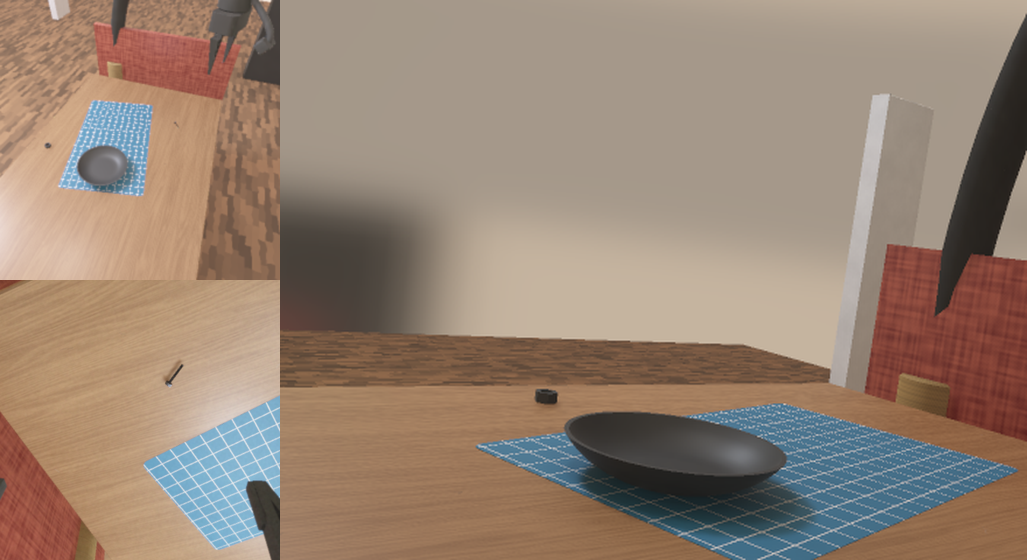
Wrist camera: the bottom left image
Report fingertip-to-bolt range. Give it in mm. No need to be exact. Answer in JSON. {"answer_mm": 220}
